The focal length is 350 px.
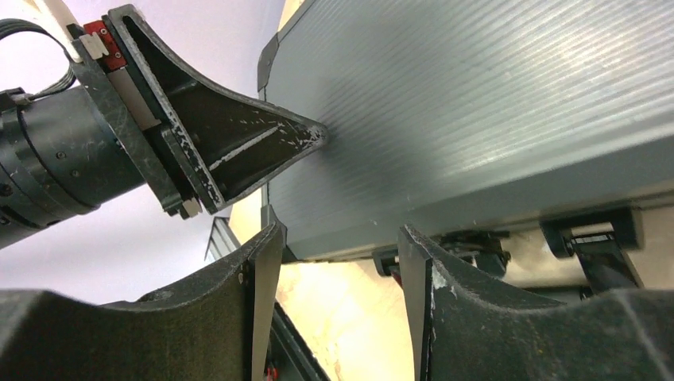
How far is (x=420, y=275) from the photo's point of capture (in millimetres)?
106

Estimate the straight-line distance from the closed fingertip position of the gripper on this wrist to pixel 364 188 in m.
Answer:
0.06

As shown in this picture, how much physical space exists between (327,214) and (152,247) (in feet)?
1.72

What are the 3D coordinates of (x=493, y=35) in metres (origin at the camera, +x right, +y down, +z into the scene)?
(0.063, -0.068, 0.145)

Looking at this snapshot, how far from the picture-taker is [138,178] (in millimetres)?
174

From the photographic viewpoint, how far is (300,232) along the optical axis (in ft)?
0.81

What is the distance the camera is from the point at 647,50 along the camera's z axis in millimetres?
104

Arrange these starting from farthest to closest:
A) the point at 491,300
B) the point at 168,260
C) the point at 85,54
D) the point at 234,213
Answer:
1. the point at 168,260
2. the point at 234,213
3. the point at 85,54
4. the point at 491,300

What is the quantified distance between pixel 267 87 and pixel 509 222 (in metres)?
0.24

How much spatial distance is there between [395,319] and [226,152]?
204 millimetres

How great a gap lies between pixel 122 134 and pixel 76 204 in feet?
0.15

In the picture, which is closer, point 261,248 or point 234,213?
point 261,248

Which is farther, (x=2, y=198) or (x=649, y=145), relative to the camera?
(x=2, y=198)

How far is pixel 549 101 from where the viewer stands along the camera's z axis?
0.12 m

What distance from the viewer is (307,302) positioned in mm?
407

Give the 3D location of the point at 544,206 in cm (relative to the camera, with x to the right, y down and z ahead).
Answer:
(7.6, 0.4, 13.0)

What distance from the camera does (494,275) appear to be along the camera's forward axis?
0.21 meters

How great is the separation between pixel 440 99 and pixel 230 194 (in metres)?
0.12

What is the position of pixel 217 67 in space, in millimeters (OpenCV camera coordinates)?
(-206, -210, 561)

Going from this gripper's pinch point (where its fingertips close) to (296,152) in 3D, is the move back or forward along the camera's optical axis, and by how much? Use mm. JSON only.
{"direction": "forward", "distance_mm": 59}

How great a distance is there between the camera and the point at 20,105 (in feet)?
0.51

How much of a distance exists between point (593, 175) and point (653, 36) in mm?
44

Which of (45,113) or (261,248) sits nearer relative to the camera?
(261,248)

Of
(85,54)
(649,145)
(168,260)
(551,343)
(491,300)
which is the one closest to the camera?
(551,343)

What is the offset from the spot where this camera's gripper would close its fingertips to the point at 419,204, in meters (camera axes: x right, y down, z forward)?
(0.038, -0.011, 0.017)

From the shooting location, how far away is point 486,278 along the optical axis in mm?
88

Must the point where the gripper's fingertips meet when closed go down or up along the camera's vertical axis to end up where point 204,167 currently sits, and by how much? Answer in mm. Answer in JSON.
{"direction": "up", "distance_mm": 29}
